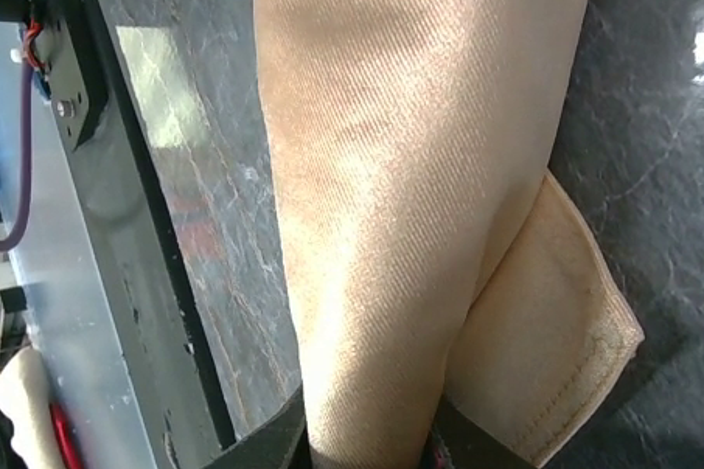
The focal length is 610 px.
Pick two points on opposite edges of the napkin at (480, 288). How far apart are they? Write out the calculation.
True size ≈ 5.5 cm
Opposite edges: (292, 306), (609, 277)
Size in the image = √((609 - 292)² + (306 - 277)²) = 318 px
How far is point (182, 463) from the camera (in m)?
0.33
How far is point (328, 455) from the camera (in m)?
0.10
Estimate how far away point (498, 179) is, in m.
0.09
